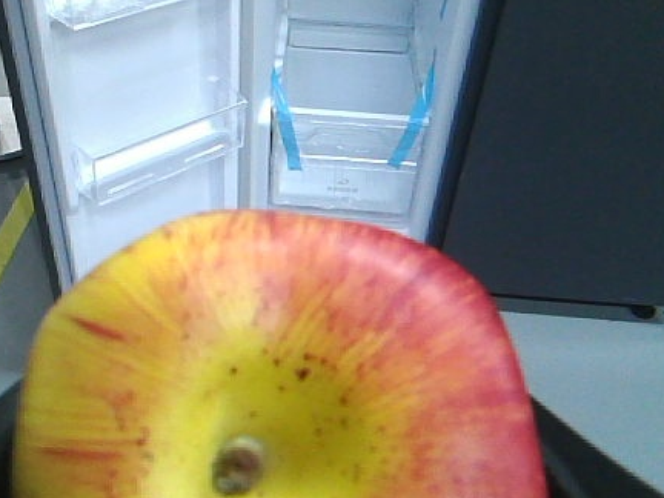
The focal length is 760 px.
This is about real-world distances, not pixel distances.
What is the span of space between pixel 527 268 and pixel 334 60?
0.623 metres

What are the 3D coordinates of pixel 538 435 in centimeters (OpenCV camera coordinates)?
(2.5, 2.3, 9.6)

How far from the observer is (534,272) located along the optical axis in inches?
60.13

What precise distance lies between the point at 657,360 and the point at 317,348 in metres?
1.576

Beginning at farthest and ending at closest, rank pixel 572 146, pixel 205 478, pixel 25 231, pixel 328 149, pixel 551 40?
1. pixel 25 231
2. pixel 328 149
3. pixel 572 146
4. pixel 551 40
5. pixel 205 478

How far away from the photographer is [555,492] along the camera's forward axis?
3.45 inches

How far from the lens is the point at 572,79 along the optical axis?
124.8 centimetres

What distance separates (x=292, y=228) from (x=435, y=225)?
1438 mm

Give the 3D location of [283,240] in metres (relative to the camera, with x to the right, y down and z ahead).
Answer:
(-0.006, -0.001, 0.095)

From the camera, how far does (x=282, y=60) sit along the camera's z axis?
61.05 inches

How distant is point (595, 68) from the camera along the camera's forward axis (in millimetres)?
1235

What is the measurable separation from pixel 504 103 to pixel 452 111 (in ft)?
0.390

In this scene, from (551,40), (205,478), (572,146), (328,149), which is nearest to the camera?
(205,478)

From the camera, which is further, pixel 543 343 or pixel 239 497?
pixel 543 343

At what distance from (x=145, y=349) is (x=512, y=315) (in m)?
1.554

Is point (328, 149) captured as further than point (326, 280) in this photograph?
Yes

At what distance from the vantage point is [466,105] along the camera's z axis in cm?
132.8

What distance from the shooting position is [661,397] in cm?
145.4

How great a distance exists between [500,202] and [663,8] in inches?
16.17

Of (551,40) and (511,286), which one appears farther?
(511,286)

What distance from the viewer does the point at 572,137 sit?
1320mm

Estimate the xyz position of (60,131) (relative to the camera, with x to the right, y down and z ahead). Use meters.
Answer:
(-0.374, -0.162, 1.021)

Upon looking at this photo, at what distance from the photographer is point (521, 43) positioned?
47.77 inches
